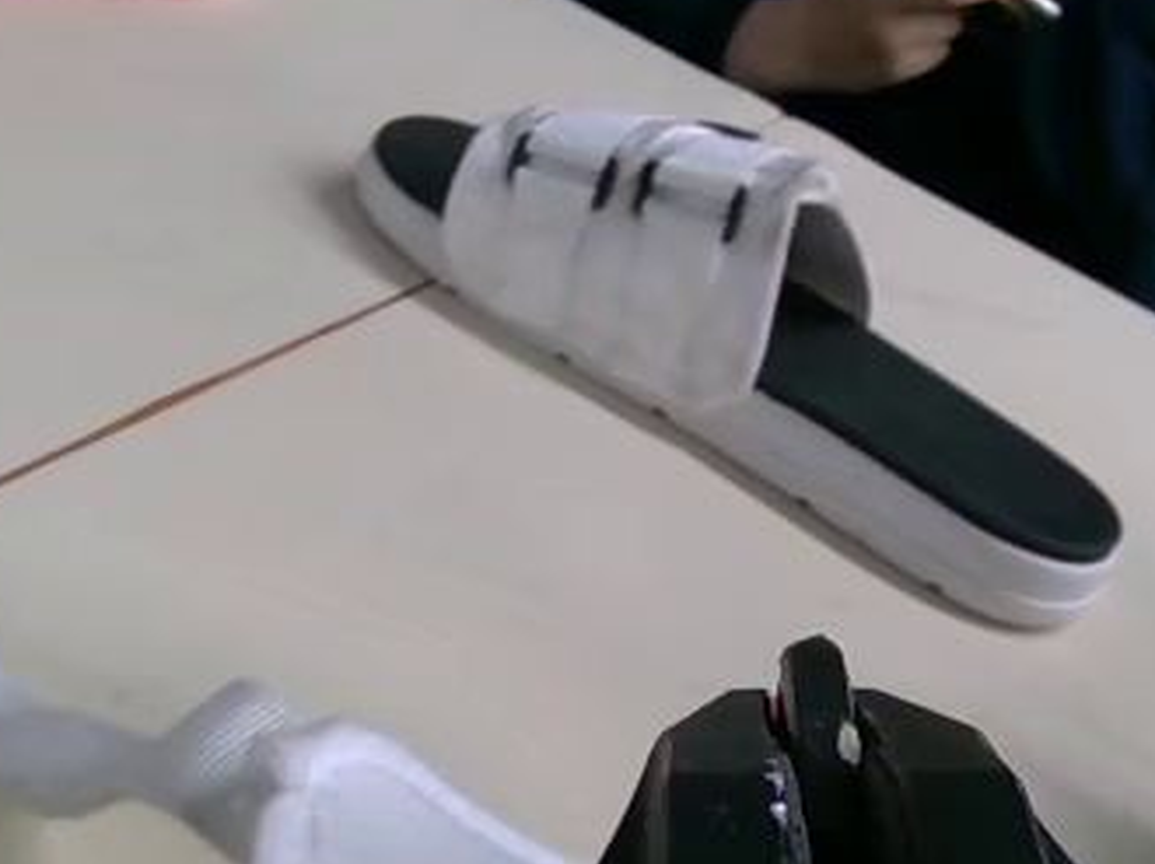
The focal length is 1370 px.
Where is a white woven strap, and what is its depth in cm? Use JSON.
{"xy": [624, 236], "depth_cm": 37.9}
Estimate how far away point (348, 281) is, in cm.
39.6
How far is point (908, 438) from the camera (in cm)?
39.2
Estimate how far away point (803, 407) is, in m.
0.38
